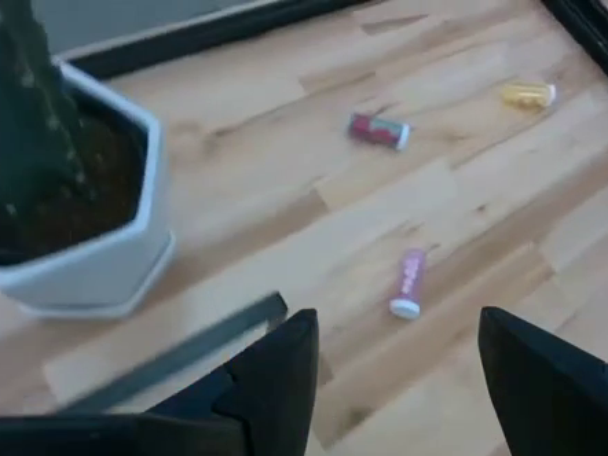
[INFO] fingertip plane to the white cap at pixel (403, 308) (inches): 10.3
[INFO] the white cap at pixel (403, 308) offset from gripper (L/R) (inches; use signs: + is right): 1.2
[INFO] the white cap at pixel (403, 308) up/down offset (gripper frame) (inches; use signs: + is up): -5.1
